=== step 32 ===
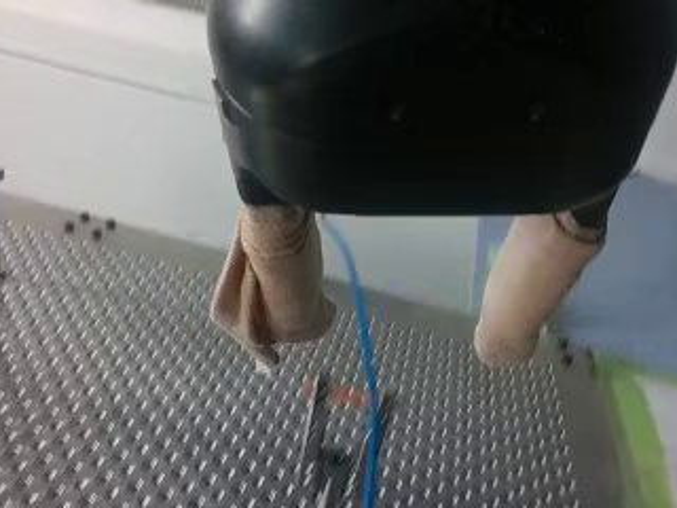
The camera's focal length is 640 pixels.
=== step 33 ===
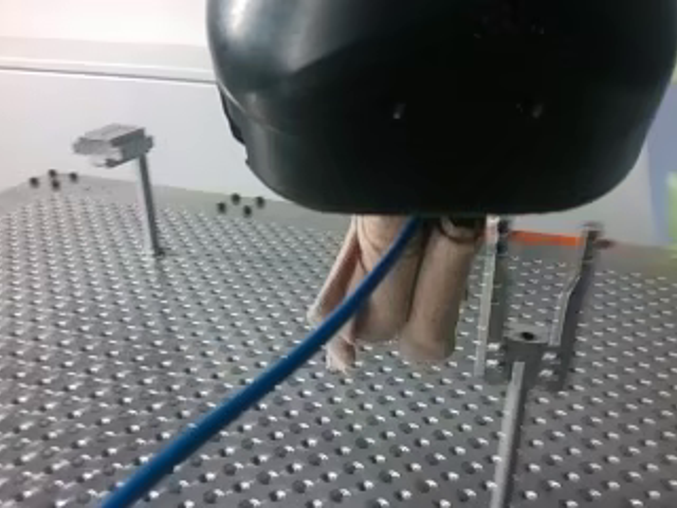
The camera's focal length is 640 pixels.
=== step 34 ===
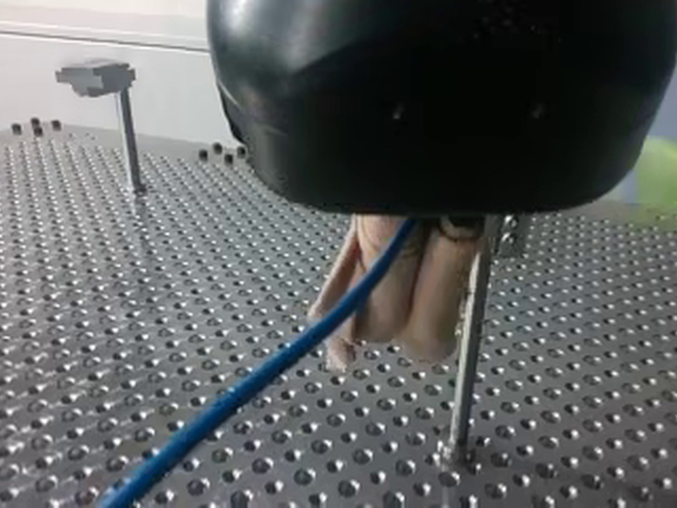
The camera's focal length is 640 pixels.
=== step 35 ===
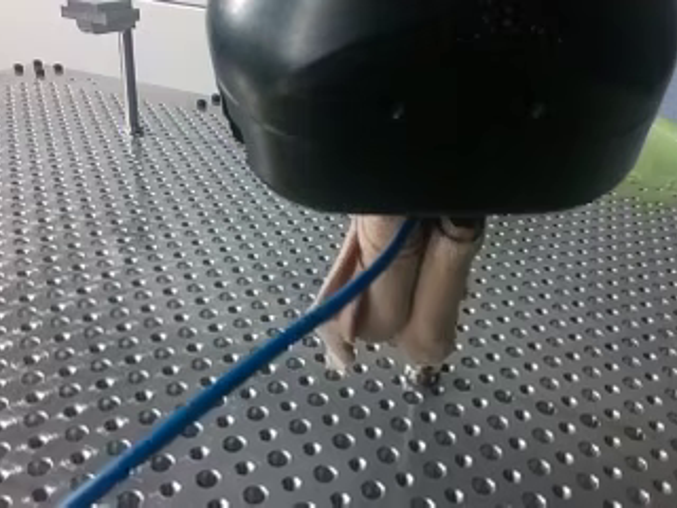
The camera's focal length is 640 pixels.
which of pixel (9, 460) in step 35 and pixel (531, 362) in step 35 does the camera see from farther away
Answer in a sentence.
Pixel (531, 362) in step 35 is the farther one.
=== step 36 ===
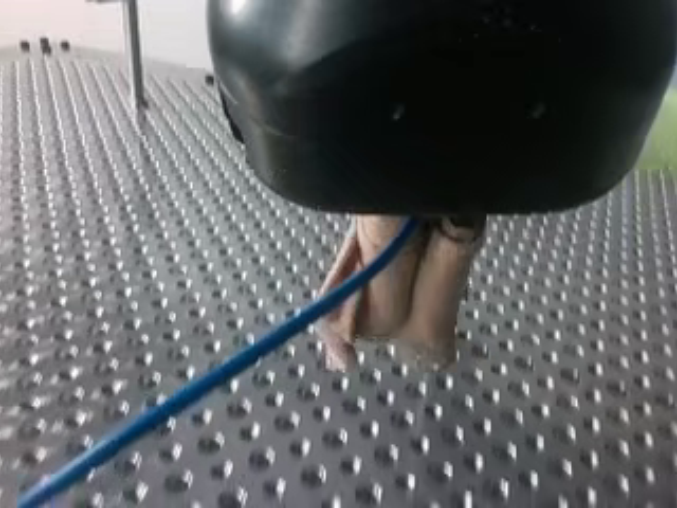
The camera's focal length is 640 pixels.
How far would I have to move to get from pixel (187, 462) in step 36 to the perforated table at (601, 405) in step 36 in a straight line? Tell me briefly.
Looks like 169 mm.
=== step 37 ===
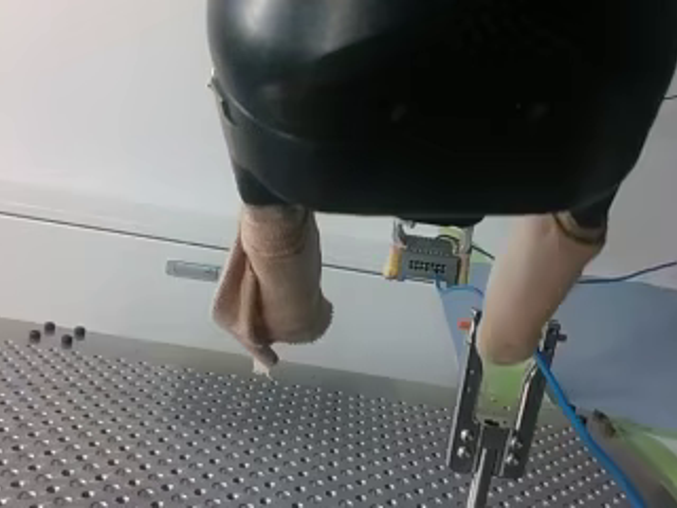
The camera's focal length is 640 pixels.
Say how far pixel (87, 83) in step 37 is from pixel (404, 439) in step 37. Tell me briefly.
About 993 mm apart.
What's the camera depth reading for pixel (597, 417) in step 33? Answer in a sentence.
The camera is 371 mm from pixel (597, 417) in step 33.
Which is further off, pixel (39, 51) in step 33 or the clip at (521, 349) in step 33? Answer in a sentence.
Pixel (39, 51) in step 33 is farther.
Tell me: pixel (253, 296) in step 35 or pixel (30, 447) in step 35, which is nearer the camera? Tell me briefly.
Going with pixel (30, 447) in step 35.
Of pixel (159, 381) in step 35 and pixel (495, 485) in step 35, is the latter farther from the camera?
no
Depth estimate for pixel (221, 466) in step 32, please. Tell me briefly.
Roughly 429 mm.
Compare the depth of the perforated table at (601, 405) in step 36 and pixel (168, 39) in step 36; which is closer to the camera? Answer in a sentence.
That would be the perforated table at (601, 405) in step 36.
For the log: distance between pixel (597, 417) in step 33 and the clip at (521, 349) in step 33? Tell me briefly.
roughly 184 mm
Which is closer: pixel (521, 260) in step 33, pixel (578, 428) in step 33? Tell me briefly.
Pixel (578, 428) in step 33, I think.
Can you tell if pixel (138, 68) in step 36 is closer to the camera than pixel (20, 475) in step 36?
no
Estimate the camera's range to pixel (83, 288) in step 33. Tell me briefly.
Looks like 525 mm.
